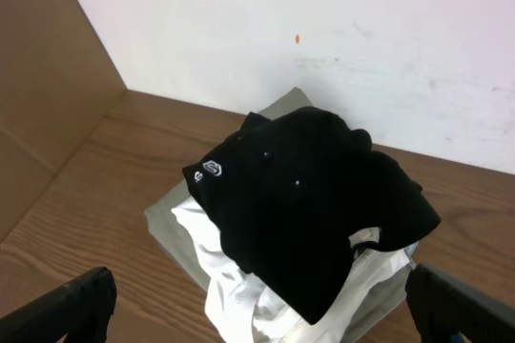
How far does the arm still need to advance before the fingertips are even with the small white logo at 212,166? 9.5 in
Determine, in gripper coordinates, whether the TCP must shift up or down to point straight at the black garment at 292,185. down
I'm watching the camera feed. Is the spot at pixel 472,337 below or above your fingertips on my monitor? below
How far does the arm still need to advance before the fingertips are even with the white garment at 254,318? 5.0 in
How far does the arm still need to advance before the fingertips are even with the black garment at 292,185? 8.1 in
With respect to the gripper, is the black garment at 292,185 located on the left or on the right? right
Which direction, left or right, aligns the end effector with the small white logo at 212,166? left
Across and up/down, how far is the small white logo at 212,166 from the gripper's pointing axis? left by 2.1 in / down by 2.9 in
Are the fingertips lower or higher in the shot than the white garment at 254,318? higher
